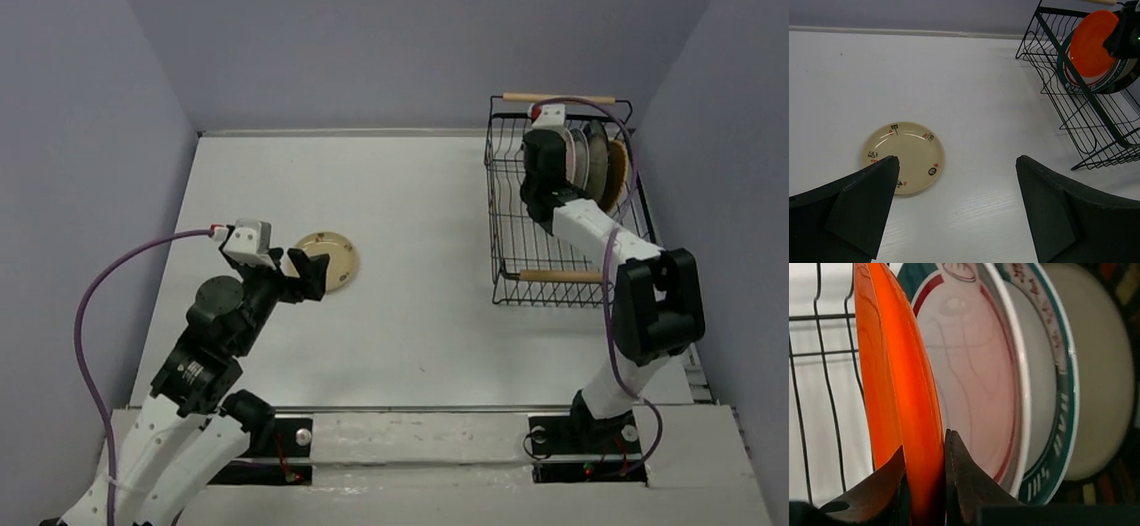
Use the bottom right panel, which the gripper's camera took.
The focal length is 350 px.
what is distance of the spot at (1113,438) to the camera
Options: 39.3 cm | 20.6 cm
20.6 cm
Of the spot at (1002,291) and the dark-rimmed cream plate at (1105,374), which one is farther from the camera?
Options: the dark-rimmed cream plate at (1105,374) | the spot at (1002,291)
the dark-rimmed cream plate at (1105,374)
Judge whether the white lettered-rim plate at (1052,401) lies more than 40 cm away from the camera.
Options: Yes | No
No
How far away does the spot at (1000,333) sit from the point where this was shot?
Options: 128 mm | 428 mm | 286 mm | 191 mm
191 mm
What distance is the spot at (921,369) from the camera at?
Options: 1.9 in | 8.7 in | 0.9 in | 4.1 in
4.1 in
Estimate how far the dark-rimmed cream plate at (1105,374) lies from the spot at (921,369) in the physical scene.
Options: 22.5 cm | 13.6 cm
13.6 cm
